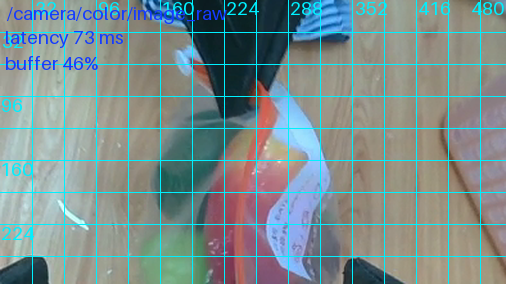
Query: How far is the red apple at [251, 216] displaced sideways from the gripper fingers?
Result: It comes to 0.024 metres to the right.
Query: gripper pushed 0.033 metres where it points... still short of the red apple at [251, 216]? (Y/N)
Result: Y.
